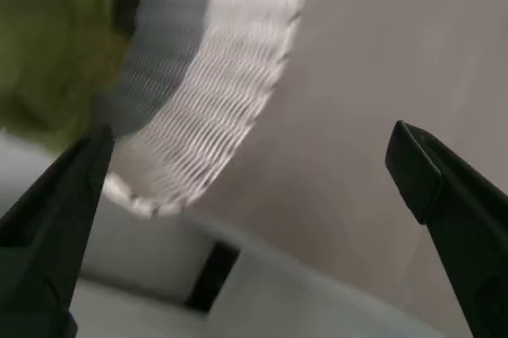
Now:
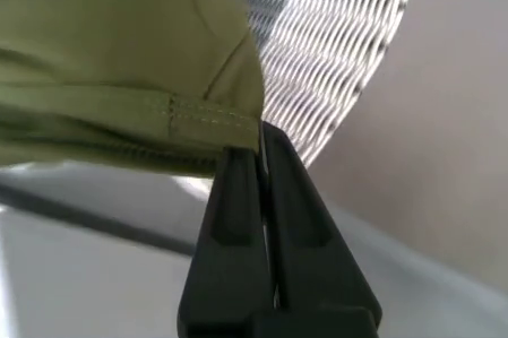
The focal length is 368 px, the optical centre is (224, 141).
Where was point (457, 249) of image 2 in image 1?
[348, 265]
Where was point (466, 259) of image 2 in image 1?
[355, 273]
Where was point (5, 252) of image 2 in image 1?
out of view
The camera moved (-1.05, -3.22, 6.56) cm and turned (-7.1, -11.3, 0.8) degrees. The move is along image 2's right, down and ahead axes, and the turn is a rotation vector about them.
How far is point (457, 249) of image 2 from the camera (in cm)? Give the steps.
In image 1: (348, 265)
Lens distortion: small
With the camera's turn undone = (348, 265) rotated by (7.1, 11.3, -0.8) degrees = (431, 222)
Shift in y = 222 − 249 = -27 px
Pixels from centre = 222 − 141 = 81 px
Depth = (focal length × move down − pixels from centre × move ahead) ÷ shift = (368 × (-3.22) − 81 × 6.56) ÷ (-27) = (-1184.96 − 531.36) ÷ (-27) = -1716.32 ÷ (-27) = 63.6 cm
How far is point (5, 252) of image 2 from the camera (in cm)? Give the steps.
In image 1: out of view, so can't triangulate
Depth ≈ 48.7 cm
